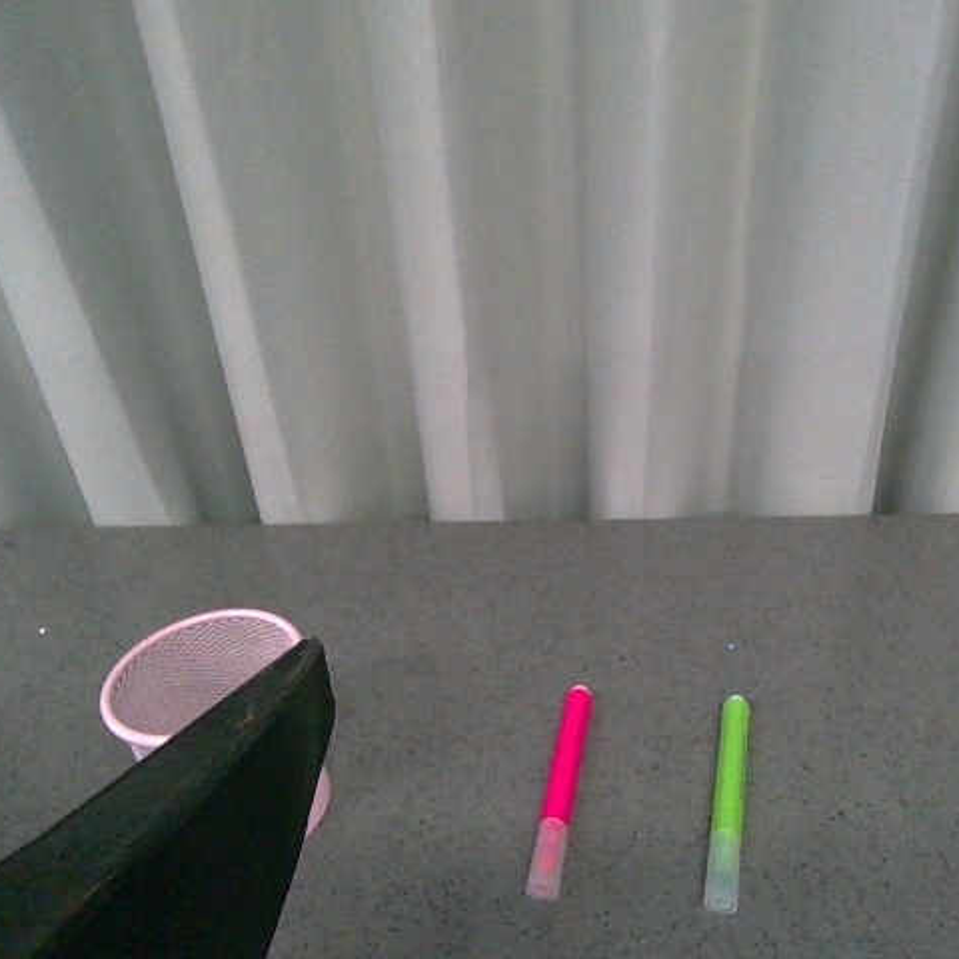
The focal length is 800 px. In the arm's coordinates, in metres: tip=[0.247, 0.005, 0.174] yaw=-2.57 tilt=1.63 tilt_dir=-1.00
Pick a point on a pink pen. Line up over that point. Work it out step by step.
Pink pen: at (568, 758)
Going straight down, the gripper lands: below the picture
Error right in the picture ~ -0.023 m
Error up in the picture ~ 0.245 m
Picture right, in the arm's axes = (cos(yaw), sin(yaw)) = (cos(-2.57), sin(-2.57)) = (-0.841, -0.541)
Picture up, in the arm's axes = (-sin(yaw), cos(yaw)) = (0.541, -0.841)
Move = error right * picture right + error up * picture up = -0.023 * (-0.841, -0.541) + 0.245 * (0.541, -0.841) = (0.152, -0.194) m
Goal = tip + move = (0.247, 0.005) + (0.152, -0.194) = (0.399, -0.189) m
Length of the move = sqrt(0.152**2 + (-0.194)**2) = 0.246 m
Lined up before moving (within 0.02 m)? 0.246 >= 0.02, so no
